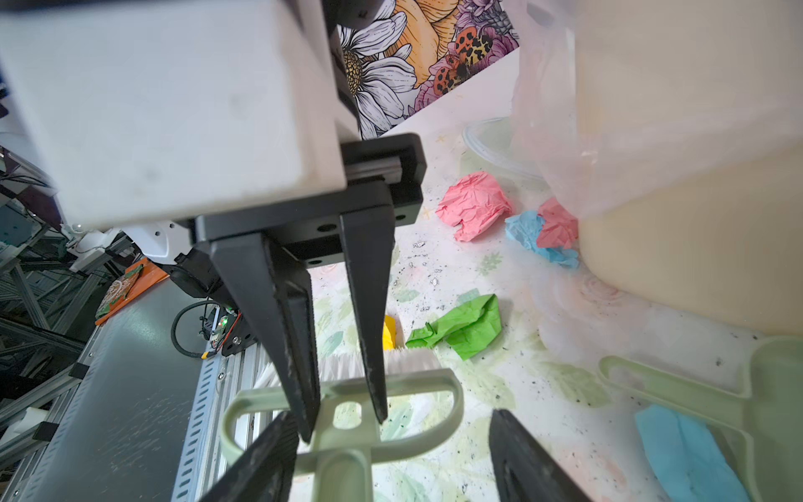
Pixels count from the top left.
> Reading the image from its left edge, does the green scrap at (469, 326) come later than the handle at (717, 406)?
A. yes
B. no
B
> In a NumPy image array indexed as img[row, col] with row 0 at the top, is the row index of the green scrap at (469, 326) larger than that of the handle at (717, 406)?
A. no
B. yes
A
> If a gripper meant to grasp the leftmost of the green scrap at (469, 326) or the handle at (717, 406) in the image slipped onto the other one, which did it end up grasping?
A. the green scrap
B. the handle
B
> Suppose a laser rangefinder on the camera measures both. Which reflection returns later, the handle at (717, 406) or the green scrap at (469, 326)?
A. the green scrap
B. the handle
A
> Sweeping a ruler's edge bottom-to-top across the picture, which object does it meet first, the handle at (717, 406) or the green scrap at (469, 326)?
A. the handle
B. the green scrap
A
